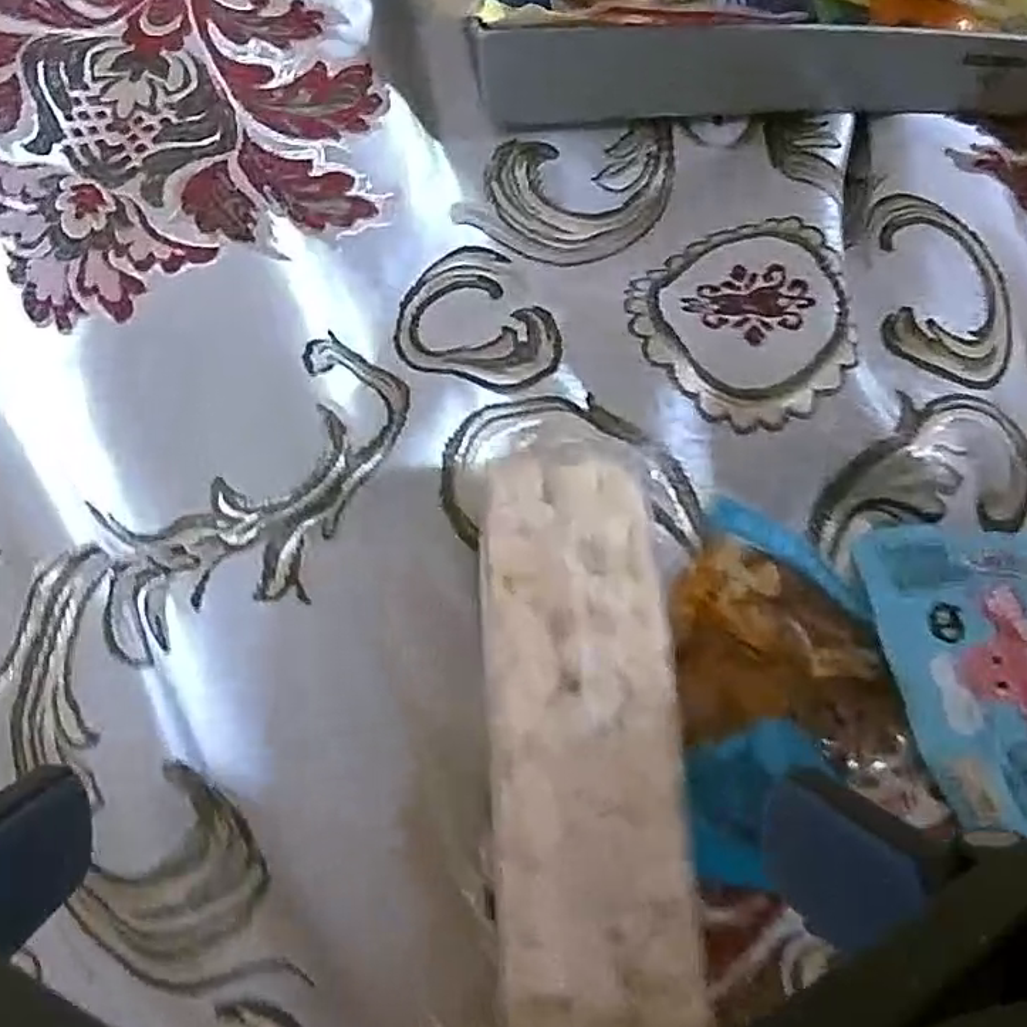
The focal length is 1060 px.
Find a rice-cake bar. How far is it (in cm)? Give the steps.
Pixel: (584, 743)
Opposite edges: (489, 755), (682, 747)
Span in pixels = √((682 − 489)² + (755 − 747)²) = 193 px
Real span ≈ 3.6 cm
Depth = focal length × real span / span in pixels = 1060 × 3.6 / 193 = 19.8 cm
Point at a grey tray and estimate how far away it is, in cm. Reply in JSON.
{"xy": [904, 83], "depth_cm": 29.3}
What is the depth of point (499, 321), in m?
0.28
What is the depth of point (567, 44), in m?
0.29
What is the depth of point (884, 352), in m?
0.26
